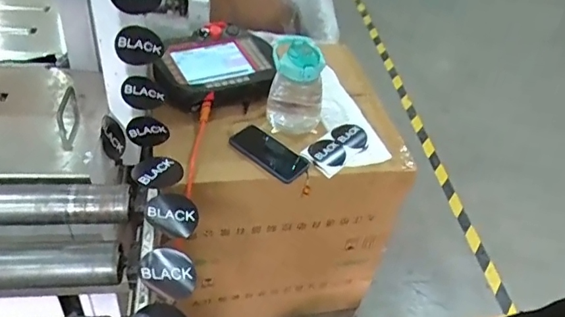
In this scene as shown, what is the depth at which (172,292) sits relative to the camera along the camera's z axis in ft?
2.00

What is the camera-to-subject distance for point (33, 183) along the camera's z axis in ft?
2.38

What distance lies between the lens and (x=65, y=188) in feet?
2.38

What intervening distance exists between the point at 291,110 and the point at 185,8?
411 mm

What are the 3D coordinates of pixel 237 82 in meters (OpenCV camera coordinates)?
(-0.102, -0.173, 1.119)

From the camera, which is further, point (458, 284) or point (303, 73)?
point (458, 284)

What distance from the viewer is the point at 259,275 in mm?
1217

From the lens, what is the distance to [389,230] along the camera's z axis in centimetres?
126.0

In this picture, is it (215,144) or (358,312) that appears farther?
(358,312)

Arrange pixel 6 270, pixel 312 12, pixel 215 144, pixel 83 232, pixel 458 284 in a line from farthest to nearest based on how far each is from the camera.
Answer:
pixel 312 12, pixel 458 284, pixel 215 144, pixel 83 232, pixel 6 270

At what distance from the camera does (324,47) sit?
5.049 feet

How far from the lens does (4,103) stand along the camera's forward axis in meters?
0.87

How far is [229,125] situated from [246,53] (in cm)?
21.2

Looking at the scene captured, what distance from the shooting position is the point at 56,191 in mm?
716

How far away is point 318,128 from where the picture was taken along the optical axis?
3.725 ft

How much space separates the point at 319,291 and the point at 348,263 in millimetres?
132

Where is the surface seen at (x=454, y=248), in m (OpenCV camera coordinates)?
(0.581, 0.306, 1.667)

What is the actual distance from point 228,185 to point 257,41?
43.5 centimetres

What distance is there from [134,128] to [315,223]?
43.7 centimetres

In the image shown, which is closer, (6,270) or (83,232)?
(6,270)

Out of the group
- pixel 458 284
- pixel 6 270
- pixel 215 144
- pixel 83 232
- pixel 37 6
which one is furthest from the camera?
pixel 458 284

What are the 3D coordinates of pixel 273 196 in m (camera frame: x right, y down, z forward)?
(-0.018, 0.076, 0.989)

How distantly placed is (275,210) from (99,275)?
1.471ft
